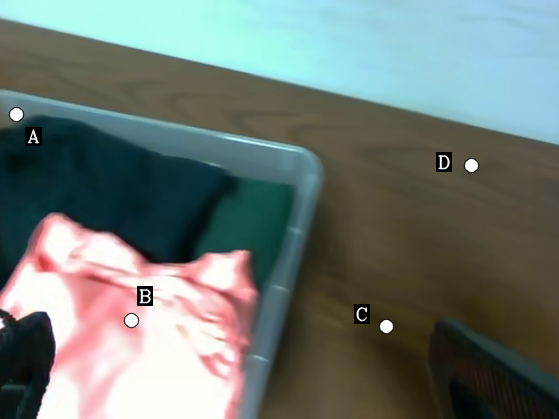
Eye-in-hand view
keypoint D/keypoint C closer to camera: Keypoint C
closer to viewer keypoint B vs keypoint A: Keypoint B
